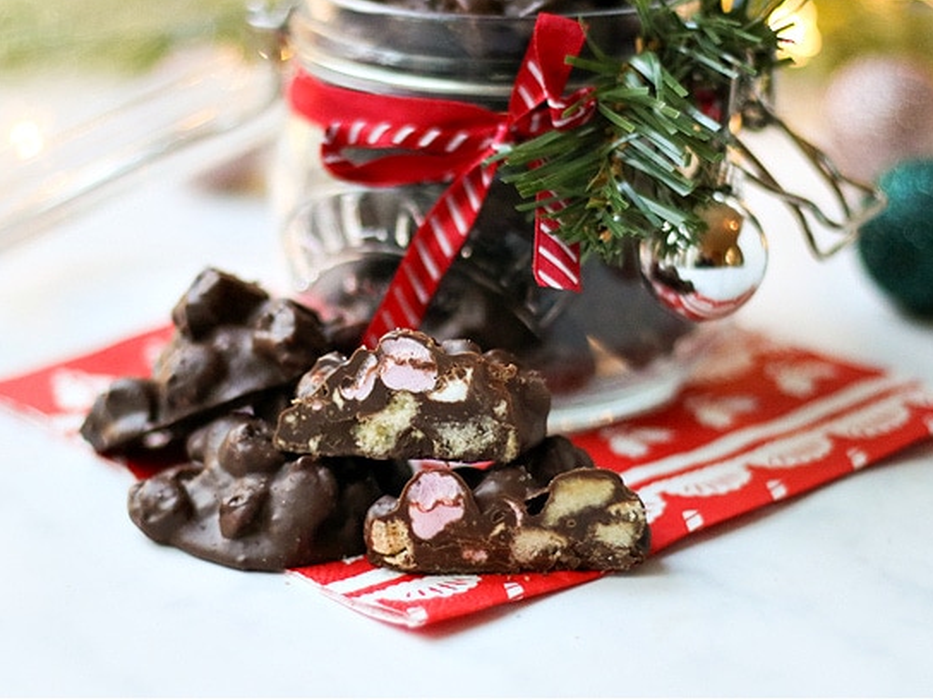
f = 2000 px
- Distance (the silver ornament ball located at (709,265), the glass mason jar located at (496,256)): 5.1cm.
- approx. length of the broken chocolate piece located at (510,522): 5.8cm.
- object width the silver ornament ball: 2.8cm.
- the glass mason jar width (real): 10.1cm.
